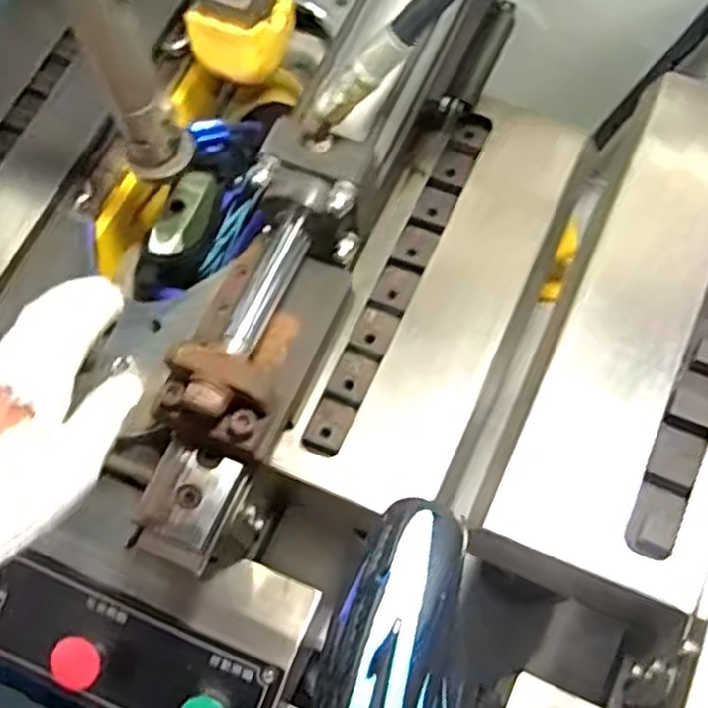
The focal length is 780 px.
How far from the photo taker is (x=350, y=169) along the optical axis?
0.508 metres

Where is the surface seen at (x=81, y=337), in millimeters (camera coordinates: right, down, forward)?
(-151, -7, 431)

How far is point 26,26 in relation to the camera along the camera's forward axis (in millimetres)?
695

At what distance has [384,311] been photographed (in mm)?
594

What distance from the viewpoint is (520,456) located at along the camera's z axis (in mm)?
462

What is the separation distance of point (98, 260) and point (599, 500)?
436 mm

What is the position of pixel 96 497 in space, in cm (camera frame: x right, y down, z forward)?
(-21.2, 12.0, 62.4)

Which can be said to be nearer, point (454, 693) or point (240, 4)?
point (454, 693)

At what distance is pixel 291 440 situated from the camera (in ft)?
1.785

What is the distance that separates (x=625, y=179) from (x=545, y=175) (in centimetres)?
10.1

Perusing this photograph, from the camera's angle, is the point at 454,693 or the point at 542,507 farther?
the point at 542,507

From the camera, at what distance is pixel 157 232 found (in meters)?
0.624

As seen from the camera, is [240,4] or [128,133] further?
[240,4]

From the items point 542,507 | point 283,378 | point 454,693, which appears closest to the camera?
point 454,693

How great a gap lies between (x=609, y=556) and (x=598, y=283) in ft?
0.572

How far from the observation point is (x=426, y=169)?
63.8cm

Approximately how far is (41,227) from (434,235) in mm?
304

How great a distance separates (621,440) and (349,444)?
0.182m

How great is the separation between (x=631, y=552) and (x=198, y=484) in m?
0.273

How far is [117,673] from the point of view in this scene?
0.581 metres

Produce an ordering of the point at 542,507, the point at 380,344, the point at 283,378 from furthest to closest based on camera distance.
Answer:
the point at 380,344 → the point at 283,378 → the point at 542,507

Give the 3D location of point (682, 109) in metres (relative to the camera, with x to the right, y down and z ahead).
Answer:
(0.227, -0.165, 0.563)

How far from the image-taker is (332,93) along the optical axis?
1.588 feet
